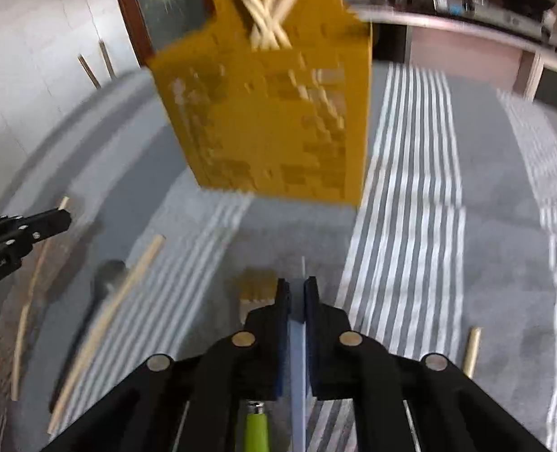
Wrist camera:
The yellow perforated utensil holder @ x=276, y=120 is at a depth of 0.168 m.
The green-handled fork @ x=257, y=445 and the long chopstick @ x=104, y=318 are 0.144 m apart.
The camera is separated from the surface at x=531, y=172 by 0.189 m.
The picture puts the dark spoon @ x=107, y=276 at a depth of 0.197 m.
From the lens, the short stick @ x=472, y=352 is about 0.123 m away.
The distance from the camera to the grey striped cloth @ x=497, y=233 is 0.164 m.
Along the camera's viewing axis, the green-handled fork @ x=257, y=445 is 0.109 m out.
